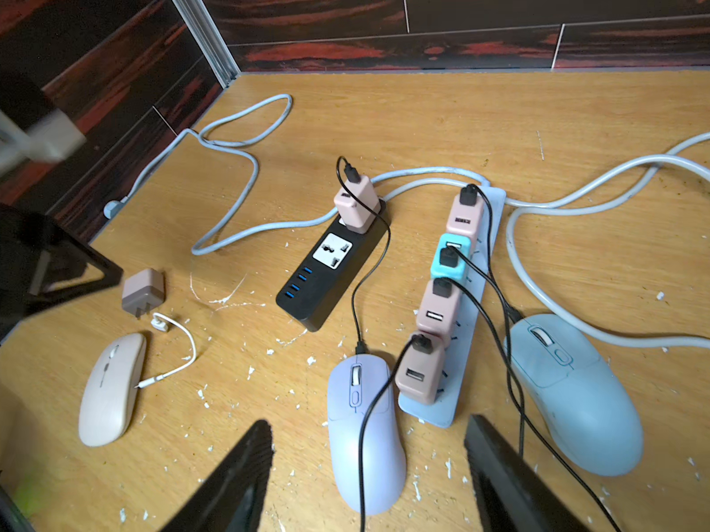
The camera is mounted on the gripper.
Q1. Has the light blue mouse located at <576, 392> got more than 33 centimeters of space between it and the camera?
A1. No

Q2. For this image, determine the depth of the pink charger located at <143, 291>. Roughly is fine.
A2. 38 centimeters

Q3. I want to know how far the wireless mouse located at <112, 389> is from the camera. Roughly is fine.
A3. 32 centimeters

Q4. Is the black power strip located at <304, 313> at a shallower depth than the lilac mouse located at <366, 460>?
A4. No

Q5. What's the difference between how far the point at <155, 85> is and how far the point at <359, 398> is from the camera? Roughly is fine.
A5. 37 centimeters

Q6. Say which is more distant from the camera: the point at <613, 142> or the pale blue strip located at <433, 412>.
A6. The point at <613, 142>

